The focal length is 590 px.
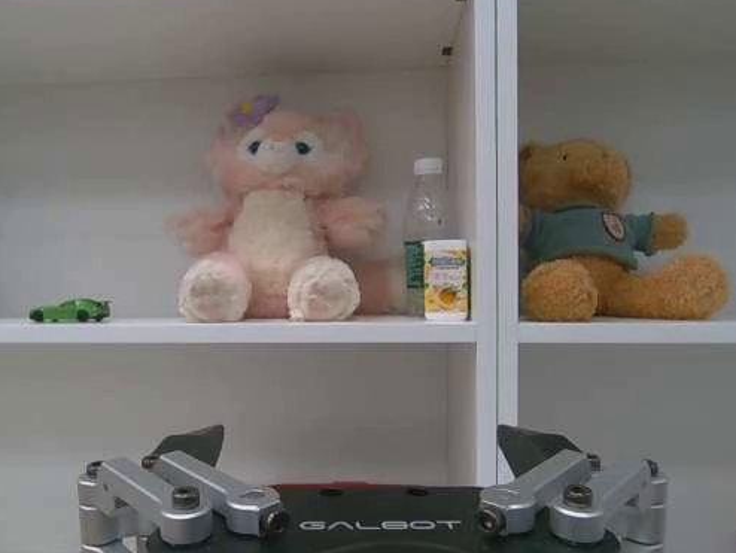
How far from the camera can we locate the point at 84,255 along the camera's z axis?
0.80 m

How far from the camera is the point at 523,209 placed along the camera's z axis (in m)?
0.69

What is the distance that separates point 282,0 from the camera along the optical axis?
59.7 cm

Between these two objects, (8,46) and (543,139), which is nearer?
(8,46)

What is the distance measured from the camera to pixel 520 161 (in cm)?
75.0

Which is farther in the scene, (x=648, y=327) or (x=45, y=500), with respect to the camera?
(x=45, y=500)

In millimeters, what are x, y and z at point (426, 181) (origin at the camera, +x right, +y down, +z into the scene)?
(66, -108, 676)

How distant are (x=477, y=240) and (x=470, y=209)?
0.05m

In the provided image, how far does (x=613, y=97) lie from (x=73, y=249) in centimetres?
75.3

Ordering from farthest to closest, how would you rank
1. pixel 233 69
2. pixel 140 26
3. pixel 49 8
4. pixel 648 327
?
pixel 233 69, pixel 140 26, pixel 49 8, pixel 648 327

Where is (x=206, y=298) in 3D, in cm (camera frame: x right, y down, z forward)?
(-15.9, 2.2, 56.9)

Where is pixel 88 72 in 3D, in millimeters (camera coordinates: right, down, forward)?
(-368, -269, 760)

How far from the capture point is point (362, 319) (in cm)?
61.9

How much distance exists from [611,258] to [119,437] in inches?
26.44

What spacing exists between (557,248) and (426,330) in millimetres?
210

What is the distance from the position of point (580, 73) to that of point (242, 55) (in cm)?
43.4

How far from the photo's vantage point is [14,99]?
0.80 metres

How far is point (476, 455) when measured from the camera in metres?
0.55

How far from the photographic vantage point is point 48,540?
31.01 inches

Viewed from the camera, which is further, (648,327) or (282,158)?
(282,158)

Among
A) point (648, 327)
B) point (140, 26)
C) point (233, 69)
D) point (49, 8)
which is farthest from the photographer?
point (233, 69)

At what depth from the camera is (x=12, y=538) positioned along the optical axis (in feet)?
2.59

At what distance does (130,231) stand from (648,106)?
708 millimetres
